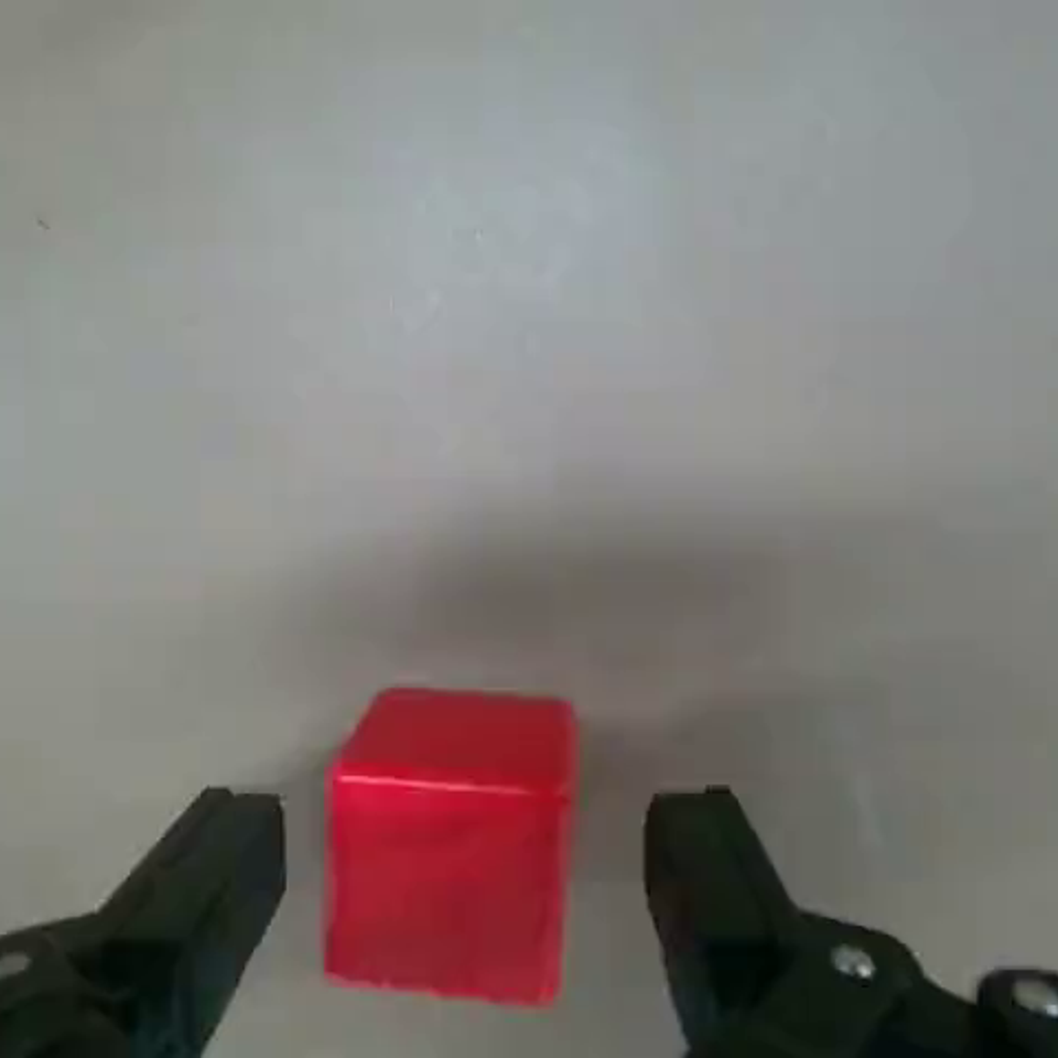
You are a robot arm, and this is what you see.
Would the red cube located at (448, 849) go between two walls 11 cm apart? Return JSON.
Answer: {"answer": true}
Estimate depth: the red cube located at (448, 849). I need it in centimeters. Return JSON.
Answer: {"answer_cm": 16.0}
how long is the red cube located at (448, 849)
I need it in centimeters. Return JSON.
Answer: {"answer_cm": 6.6}
